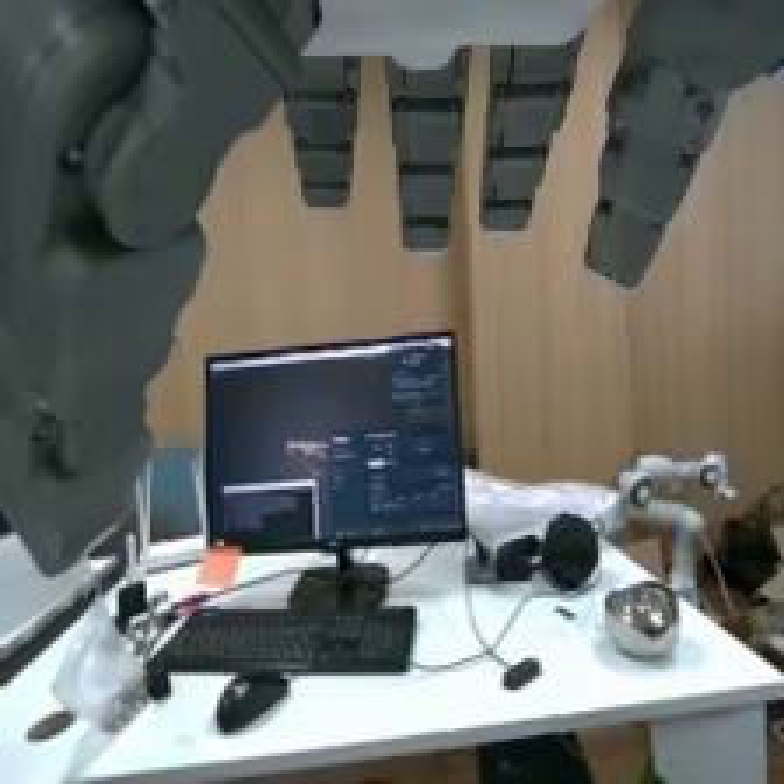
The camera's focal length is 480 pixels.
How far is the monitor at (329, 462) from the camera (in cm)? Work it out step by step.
True size ≈ 53.7 cm
Edge pixels: (208, 469), (460, 455)
Apparent size = √((460 − 208)² + (469 − 455)²) = 252 px
Depth = focal length × true size / apparent size = 480 × 53.7 / 252 = 102.3 cm
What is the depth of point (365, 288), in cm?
272.3
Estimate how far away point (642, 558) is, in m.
2.051
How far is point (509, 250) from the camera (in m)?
2.499
